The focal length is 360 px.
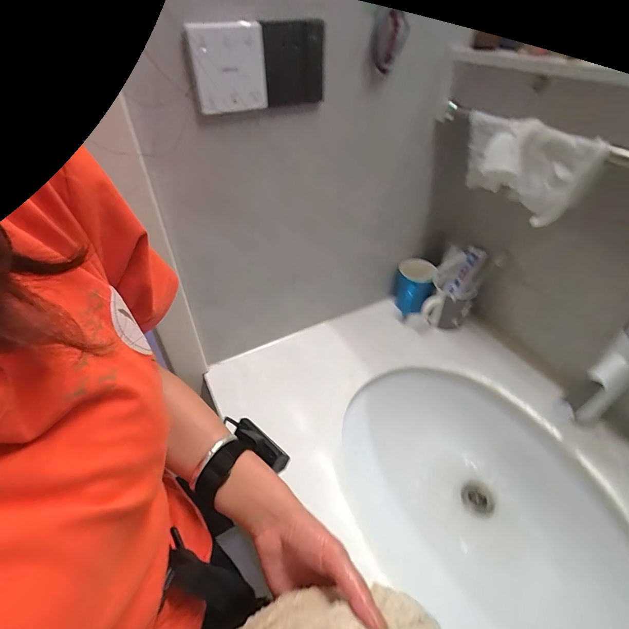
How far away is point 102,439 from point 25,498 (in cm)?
3.8

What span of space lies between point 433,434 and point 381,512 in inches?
6.92

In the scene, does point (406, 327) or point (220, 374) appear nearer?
point (220, 374)

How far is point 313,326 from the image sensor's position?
78.0cm

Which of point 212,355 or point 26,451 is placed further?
point 212,355

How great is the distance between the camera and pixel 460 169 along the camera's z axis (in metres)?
0.610

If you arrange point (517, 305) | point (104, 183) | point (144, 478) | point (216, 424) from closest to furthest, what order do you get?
point (144, 478)
point (104, 183)
point (216, 424)
point (517, 305)

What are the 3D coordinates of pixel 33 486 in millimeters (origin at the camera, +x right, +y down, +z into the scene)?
(-116, 71, 148)

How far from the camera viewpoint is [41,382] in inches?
6.10

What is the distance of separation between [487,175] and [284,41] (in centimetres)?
35.2

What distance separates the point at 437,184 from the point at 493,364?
36.6cm

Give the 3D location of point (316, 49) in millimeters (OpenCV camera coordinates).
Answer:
(3, -340, 457)

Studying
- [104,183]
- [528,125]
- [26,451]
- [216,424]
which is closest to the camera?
[26,451]

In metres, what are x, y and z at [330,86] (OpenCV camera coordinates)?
(0.027, -0.386, 0.602)

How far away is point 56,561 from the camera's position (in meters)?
0.142

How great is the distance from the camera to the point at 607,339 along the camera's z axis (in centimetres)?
68.7

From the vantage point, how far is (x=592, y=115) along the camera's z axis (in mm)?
445

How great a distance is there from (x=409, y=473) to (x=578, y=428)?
29.6cm

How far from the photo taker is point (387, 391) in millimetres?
709

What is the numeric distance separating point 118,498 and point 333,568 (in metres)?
0.197

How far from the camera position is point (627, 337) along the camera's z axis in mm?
503

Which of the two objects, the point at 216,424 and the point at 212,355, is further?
the point at 212,355

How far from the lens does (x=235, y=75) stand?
43.3 cm
